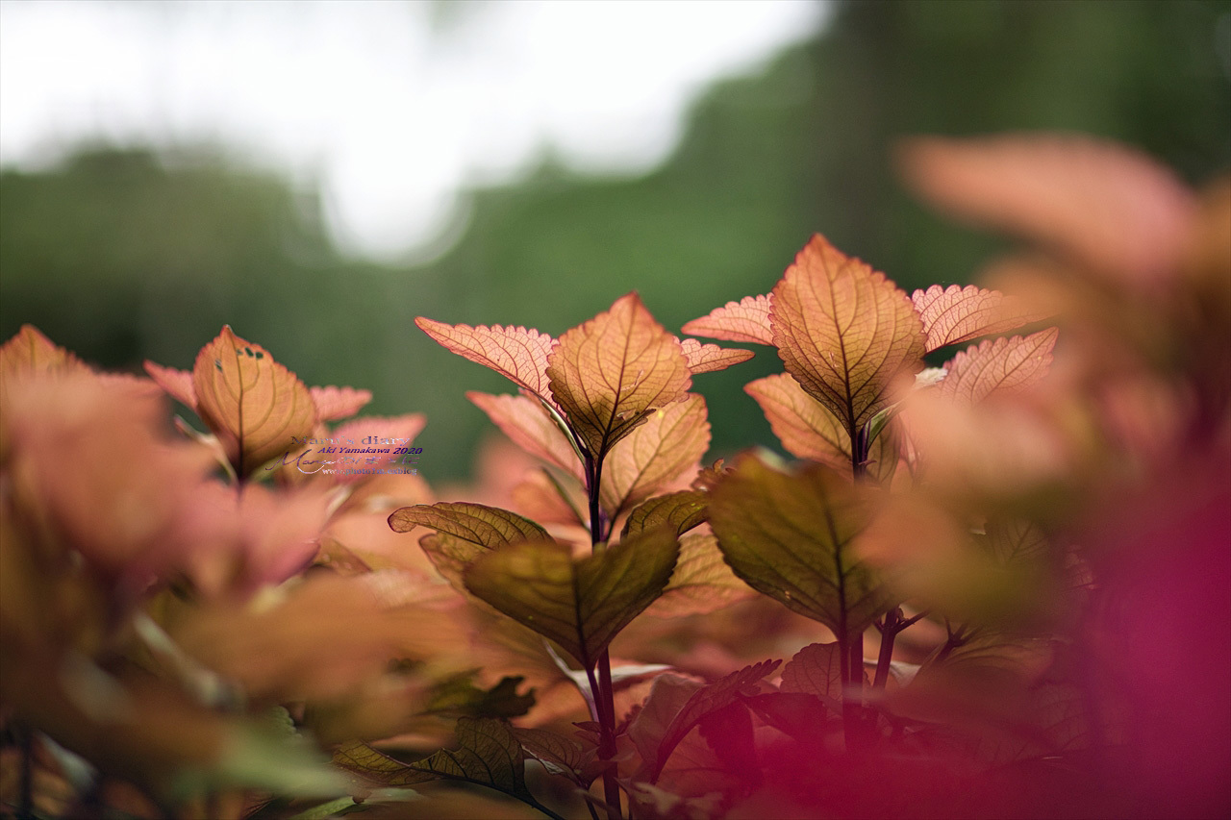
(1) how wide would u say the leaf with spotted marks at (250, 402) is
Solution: about 1.6 in
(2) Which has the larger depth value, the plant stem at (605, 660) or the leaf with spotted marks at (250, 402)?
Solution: the leaf with spotted marks
